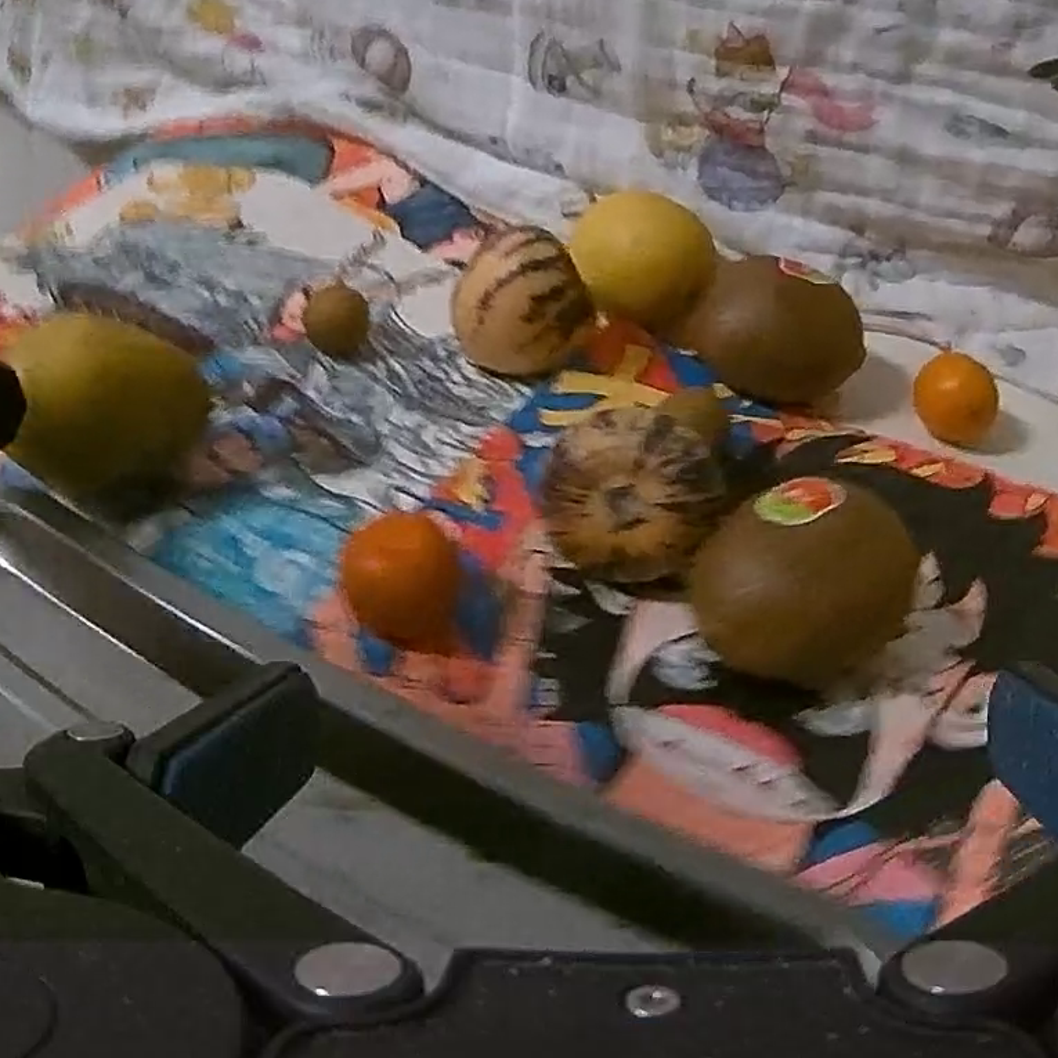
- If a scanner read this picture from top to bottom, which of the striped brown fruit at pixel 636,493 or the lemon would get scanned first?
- The lemon
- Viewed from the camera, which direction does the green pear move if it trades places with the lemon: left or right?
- Right
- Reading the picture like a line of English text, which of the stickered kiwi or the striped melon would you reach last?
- The stickered kiwi
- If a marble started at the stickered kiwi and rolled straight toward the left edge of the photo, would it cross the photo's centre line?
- Yes
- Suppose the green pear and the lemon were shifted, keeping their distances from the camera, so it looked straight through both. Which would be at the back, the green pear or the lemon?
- The lemon
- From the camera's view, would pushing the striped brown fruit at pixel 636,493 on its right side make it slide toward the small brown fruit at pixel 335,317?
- Yes
